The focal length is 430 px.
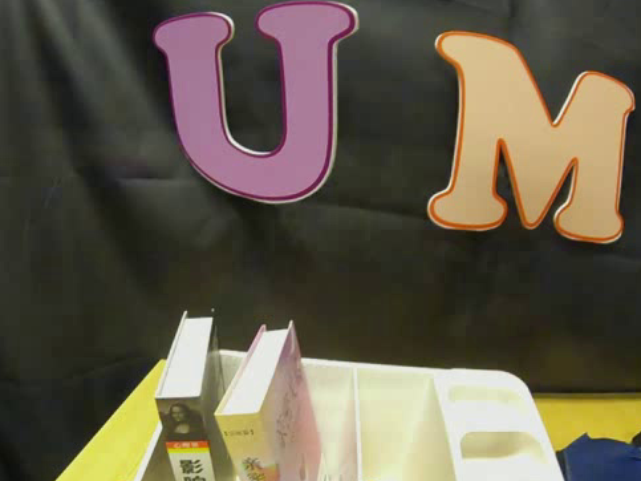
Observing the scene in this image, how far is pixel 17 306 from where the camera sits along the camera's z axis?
48.7 centimetres

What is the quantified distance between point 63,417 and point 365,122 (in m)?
0.677

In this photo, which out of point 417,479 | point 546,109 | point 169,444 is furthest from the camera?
point 546,109

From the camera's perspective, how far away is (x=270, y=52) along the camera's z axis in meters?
0.483

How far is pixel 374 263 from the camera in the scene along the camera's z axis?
56.4 cm

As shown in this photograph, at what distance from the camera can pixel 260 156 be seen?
518mm

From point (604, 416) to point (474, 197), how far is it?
1.666ft

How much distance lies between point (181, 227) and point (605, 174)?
0.612m

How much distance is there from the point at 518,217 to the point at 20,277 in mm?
692

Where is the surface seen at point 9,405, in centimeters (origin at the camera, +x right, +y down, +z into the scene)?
(-47.6, 27.3, 47.8)

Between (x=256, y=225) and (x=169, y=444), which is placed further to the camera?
(x=256, y=225)

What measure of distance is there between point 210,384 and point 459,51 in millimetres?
509

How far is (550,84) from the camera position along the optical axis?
481mm

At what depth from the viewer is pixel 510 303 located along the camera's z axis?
57.6 centimetres

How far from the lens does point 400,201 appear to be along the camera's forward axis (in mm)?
534

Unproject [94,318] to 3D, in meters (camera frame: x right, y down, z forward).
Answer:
(-0.342, 0.126, 0.571)

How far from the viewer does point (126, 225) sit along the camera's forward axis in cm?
55.6

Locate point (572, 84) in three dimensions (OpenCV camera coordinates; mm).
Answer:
(353, -260, 478)

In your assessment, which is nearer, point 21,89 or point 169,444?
point 169,444

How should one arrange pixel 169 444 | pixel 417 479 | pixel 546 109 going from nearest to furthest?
1. pixel 169 444
2. pixel 417 479
3. pixel 546 109

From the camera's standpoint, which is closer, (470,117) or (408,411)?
(408,411)

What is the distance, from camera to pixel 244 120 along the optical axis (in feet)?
1.674

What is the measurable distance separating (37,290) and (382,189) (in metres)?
0.501
